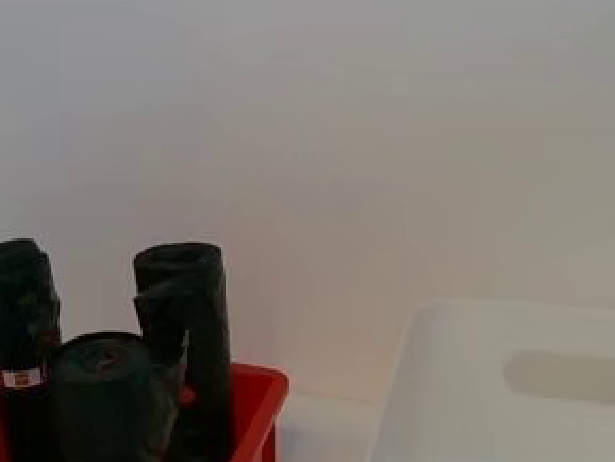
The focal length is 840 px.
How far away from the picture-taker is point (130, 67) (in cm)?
57.1

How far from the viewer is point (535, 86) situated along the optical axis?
0.510 m

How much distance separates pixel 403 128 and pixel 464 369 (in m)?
0.156

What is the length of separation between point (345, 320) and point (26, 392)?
23.5 centimetres

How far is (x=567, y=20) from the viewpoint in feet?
1.614

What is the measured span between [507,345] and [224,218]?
0.215 m

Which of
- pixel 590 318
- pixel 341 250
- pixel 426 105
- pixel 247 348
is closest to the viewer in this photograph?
pixel 590 318

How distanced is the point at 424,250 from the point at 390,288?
0.039m

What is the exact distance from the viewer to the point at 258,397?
51.0 cm

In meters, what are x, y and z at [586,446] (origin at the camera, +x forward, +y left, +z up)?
(0.514, -0.170, -0.132)

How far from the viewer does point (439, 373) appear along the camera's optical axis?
0.510 m

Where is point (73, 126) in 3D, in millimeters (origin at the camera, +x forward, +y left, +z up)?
(600, 169, 75)

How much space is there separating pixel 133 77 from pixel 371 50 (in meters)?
0.166

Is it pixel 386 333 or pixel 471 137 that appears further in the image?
pixel 386 333

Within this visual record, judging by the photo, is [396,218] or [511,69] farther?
[396,218]

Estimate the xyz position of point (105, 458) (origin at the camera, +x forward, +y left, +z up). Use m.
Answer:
(0.328, 0.081, -0.091)

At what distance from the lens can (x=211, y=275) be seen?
0.432m

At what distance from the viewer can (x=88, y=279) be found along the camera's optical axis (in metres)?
0.648

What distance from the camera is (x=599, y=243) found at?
53.6 centimetres

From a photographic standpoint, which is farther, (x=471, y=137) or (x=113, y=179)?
(x=113, y=179)

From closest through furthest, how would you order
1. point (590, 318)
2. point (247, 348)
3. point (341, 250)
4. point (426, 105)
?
point (590, 318)
point (426, 105)
point (341, 250)
point (247, 348)

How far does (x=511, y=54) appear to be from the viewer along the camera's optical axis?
1.663ft

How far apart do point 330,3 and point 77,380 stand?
30.1 centimetres
